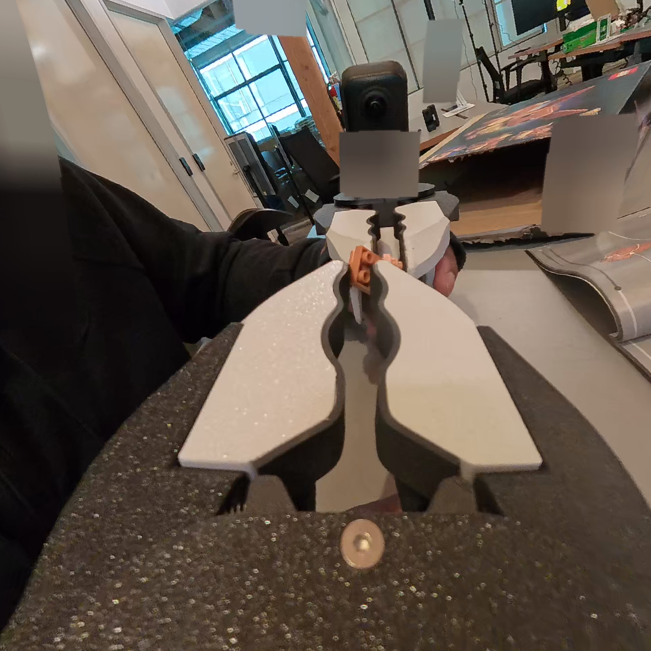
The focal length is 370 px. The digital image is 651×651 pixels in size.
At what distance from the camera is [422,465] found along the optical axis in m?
0.070

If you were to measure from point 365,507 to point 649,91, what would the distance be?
571 millimetres

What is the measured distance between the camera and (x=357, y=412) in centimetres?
26.7

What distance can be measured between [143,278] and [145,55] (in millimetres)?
3867

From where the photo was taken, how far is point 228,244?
0.430 metres

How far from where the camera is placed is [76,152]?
2308mm

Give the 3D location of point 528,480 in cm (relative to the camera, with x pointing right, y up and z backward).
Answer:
(3.5, -2.6, -6.1)

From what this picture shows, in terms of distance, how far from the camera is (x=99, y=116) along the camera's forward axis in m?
2.537

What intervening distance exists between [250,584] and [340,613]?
0.038 ft

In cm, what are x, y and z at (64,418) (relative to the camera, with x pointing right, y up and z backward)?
(-17.2, -6.0, -27.3)

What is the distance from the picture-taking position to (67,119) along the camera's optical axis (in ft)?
7.581

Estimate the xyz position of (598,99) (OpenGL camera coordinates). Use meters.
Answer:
(0.323, 0.267, -0.375)

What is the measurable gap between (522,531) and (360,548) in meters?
0.023

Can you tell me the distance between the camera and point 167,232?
399 millimetres

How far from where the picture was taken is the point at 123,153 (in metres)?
2.636

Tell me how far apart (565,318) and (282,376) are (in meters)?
0.241

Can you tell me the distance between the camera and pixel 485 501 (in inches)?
2.39
